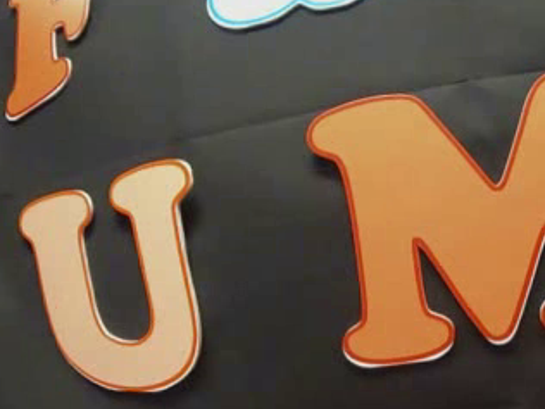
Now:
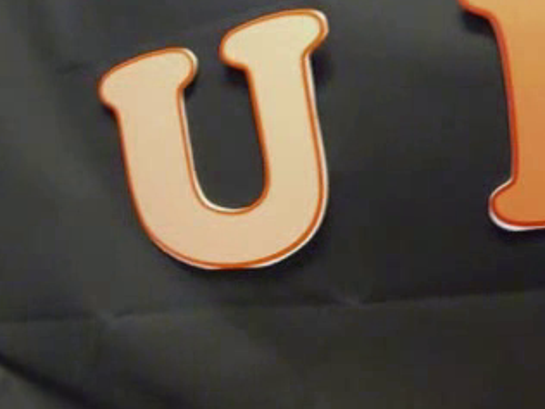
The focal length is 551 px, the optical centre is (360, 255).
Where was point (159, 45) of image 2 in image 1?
[65, 184]
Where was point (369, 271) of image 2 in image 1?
[245, 398]
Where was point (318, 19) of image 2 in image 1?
[184, 169]
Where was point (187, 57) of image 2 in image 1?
[84, 200]
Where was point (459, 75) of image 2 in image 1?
[314, 217]
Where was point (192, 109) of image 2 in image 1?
[90, 248]
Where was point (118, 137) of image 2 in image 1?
[34, 267]
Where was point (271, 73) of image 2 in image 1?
[149, 220]
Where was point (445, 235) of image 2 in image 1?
[310, 369]
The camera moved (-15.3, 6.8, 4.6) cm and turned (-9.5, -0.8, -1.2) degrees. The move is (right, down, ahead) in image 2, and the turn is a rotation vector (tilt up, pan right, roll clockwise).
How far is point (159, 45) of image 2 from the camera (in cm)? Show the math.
Same point in image 1: (65, 184)
Lens distortion: too large to triangulate
Depth ≈ 65.1 cm
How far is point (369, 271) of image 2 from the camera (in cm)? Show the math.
Same point in image 1: (245, 398)
Lens distortion: too large to triangulate
Depth ≈ 65.7 cm
